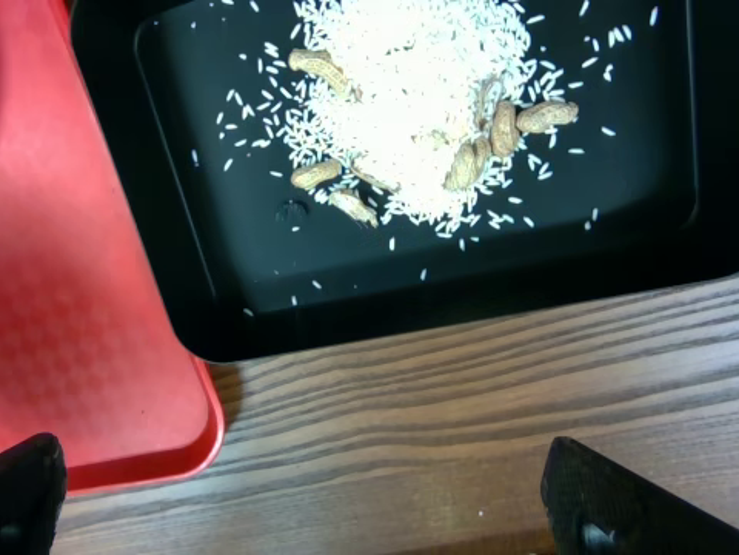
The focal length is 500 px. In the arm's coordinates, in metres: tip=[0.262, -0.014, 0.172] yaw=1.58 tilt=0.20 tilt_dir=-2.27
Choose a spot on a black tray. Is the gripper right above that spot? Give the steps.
Black tray: at (682, 179)
Spot straight below the gripper: (356, 242)
Error right in the picture: about 0.149 m
Error up in the picture: about 0.038 m
Picture right, in the arm's axes = (cos(yaw), sin(yaw)) = (cos(1.58), sin(1.58)) = (-0.009, 1.000)
Picture up, in the arm's axes = (-sin(yaw), cos(yaw)) = (-1.000, -0.009)
Move = error right * picture right + error up * picture up = 0.149 * (-0.009, 1.000) + 0.038 * (-1.000, -0.009) = (-0.039, 0.149) m
New position = tip + move = (0.262, -0.014) + (-0.039, 0.149) = (0.223, 0.135) m
Distance to move = sqrt((-0.039)^2 + 0.149^2) = 0.154 m
Lined up (within 0.02 m)? 0.154 >= 0.02, so no
